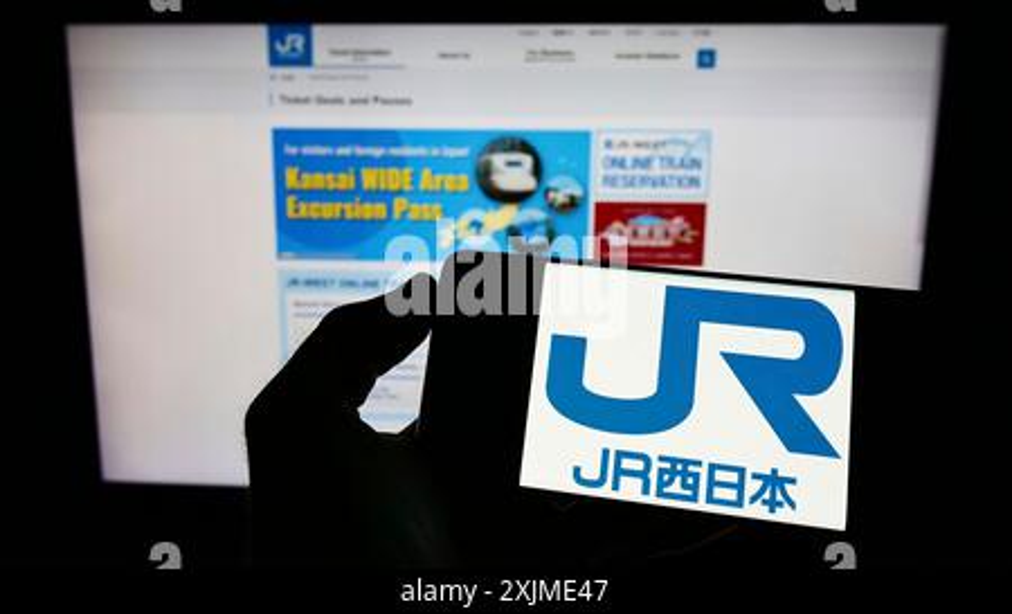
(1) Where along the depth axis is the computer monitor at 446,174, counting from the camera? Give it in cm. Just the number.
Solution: 61.5
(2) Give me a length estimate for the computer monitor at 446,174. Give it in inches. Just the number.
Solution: 22.0
